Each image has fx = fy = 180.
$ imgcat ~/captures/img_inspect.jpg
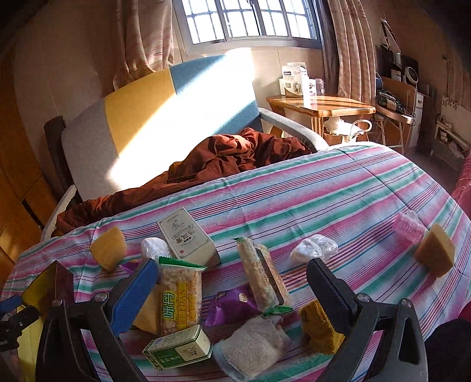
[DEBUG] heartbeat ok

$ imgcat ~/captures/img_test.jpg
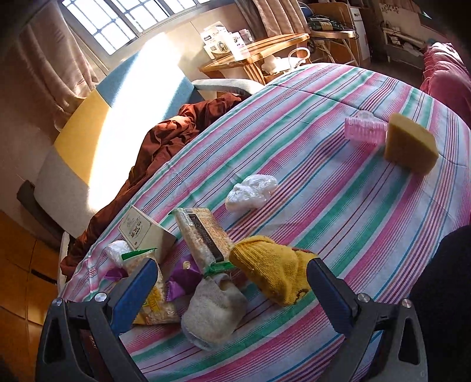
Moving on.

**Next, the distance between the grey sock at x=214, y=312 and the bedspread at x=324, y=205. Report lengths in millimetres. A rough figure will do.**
Approximately 159 mm.

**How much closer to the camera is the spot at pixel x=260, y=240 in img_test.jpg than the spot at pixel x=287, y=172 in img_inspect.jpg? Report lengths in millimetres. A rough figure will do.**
243 mm.

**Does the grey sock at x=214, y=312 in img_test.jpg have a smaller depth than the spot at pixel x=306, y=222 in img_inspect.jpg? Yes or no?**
Yes.

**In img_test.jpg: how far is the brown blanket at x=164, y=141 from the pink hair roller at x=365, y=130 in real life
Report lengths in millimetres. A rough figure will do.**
Approximately 545 mm.

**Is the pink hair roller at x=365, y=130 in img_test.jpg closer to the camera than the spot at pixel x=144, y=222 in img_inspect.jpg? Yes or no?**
Yes.

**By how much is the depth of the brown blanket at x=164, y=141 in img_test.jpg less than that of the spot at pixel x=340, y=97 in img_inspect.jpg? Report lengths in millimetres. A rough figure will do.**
367 mm.

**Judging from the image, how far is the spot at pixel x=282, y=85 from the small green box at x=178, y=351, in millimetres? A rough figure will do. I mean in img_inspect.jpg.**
Approximately 1330 mm.

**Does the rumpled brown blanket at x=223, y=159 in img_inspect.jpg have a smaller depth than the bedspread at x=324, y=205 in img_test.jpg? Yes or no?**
No.

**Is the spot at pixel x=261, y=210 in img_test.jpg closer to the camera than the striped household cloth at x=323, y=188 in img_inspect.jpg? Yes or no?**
Yes.

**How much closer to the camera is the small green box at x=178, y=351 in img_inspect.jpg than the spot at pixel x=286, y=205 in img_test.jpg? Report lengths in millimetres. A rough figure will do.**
83 mm.

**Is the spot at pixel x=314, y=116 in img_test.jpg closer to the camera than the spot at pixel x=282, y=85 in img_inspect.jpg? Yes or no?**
Yes.

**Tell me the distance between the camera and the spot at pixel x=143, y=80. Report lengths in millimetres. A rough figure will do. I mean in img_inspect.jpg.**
Approximately 657 mm.

